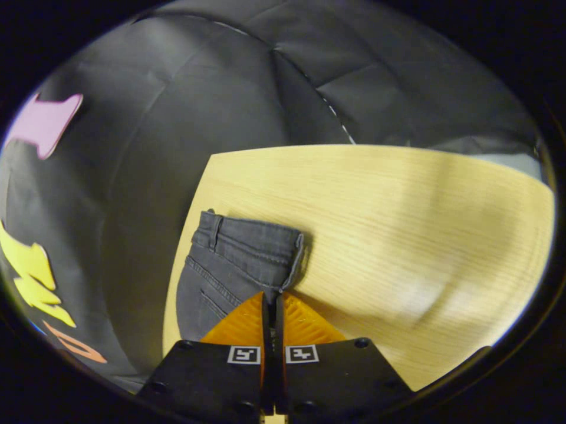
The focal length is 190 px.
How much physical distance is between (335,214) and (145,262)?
49.2 centimetres

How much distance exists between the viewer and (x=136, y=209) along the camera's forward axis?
0.363m

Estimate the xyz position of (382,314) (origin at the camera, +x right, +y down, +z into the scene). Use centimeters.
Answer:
(6.3, 7.0, 9.0)

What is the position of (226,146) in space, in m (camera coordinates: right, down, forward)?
(-0.136, -0.183, 0.427)

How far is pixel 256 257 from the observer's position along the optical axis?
6.09 inches

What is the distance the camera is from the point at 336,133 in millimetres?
660

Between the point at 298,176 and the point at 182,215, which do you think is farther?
the point at 182,215

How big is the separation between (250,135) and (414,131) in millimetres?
634

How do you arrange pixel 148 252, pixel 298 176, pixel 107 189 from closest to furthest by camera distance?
pixel 298 176 → pixel 107 189 → pixel 148 252

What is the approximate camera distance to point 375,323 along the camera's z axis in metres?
0.090

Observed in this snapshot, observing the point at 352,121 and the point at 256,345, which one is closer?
the point at 256,345

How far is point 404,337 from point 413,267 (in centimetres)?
5.1

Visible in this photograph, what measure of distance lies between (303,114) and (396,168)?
0.522 metres

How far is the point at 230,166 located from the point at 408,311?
1.053 feet

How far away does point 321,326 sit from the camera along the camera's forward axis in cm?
8.9

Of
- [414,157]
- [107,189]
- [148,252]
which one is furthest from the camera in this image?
[148,252]

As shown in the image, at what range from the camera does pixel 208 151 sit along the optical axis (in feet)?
1.375

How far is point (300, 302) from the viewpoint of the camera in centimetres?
11.9

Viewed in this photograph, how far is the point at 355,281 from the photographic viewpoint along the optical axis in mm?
111

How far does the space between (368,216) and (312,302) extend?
0.272 ft

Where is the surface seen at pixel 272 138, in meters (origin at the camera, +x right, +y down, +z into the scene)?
(-0.025, -0.210, 0.449)

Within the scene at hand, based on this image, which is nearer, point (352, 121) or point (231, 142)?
point (231, 142)

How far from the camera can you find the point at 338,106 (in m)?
0.565
